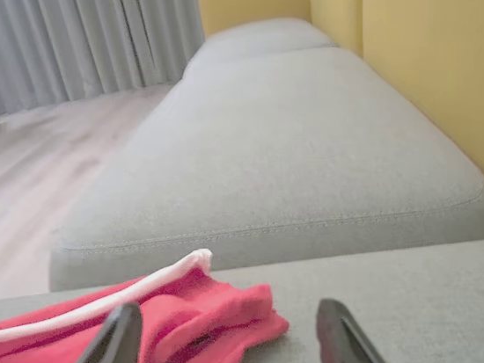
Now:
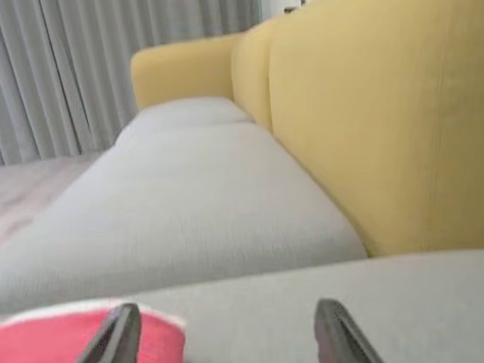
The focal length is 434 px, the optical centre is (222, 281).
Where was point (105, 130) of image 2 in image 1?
[169, 60]
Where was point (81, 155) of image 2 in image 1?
[145, 88]
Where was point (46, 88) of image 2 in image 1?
[108, 16]
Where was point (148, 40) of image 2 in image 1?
out of view
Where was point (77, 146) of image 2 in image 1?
[141, 79]
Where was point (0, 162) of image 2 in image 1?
[65, 97]
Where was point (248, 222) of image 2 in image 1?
[360, 176]
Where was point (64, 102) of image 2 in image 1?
[127, 31]
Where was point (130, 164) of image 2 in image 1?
[206, 101]
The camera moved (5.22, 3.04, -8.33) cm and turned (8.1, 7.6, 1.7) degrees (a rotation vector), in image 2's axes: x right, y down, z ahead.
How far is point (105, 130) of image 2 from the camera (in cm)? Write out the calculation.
In image 1: (169, 60)
Lens distortion: small
Without the rotation = (169, 60) rotated by (-8.1, -7.6, -1.7) degrees = (109, 131)
Parallax in x = 109 - 105 = 4 px, too small to triangulate
Depth ≈ 343.1 cm
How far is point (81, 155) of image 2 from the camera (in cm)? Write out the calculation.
In image 1: (145, 88)
Lens distortion: small
Without the rotation = (145, 88) rotated by (-8.1, -7.6, -1.7) degrees = (85, 156)
Parallax in x = 85 - 81 = 4 px, too small to triangulate
Depth ≈ 341.5 cm
